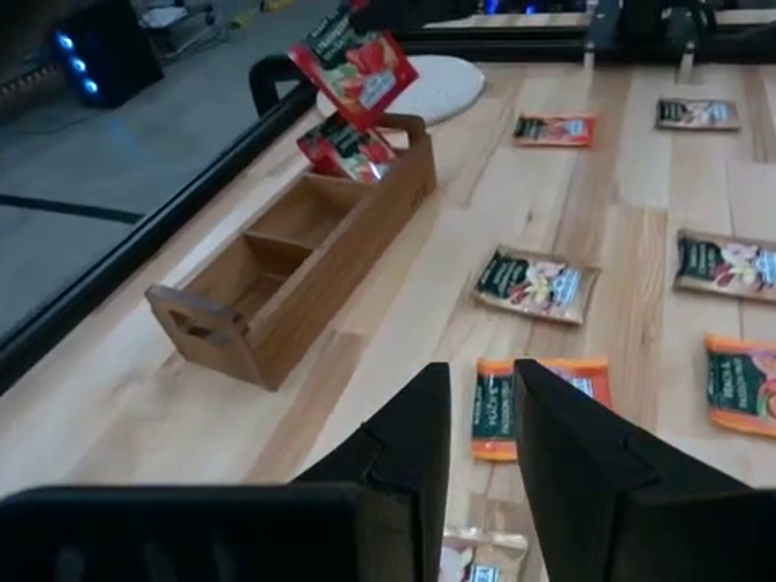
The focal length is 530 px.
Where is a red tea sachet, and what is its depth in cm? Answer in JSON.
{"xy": [353, 62], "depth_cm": 37.5}
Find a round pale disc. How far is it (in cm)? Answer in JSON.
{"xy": [445, 89], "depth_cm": 60.3}
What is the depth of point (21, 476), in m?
0.295
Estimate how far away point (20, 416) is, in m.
0.329
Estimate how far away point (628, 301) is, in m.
0.339
